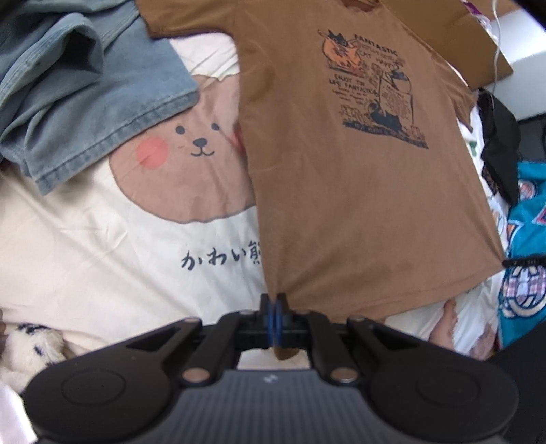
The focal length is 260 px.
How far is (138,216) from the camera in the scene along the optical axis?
237 mm

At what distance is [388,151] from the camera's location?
34.8 cm

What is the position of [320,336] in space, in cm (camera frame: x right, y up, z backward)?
(1.7, -3.3, -8.2)

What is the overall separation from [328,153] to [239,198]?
0.438ft

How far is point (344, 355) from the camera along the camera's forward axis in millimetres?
69

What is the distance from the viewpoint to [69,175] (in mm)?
180

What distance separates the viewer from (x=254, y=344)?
0.097 m

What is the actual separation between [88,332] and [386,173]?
17.31 inches

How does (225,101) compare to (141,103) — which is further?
(225,101)

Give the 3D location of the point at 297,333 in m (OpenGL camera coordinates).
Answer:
(0.011, -0.037, -0.098)

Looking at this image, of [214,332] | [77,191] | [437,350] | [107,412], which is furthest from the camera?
[77,191]

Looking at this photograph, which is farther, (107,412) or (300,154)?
(300,154)

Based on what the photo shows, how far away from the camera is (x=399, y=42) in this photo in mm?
410

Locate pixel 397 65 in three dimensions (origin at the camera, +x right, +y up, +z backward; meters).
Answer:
(0.271, 0.378, -0.391)

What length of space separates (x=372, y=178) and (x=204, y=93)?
0.251 m

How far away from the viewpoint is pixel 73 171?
7.19 inches

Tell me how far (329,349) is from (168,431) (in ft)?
0.173

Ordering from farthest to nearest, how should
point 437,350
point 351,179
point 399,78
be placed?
point 399,78, point 351,179, point 437,350

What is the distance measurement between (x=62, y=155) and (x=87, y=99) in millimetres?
68

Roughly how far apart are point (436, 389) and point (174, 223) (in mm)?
256

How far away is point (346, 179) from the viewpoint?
315 mm

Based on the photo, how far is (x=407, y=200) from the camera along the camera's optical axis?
350 millimetres
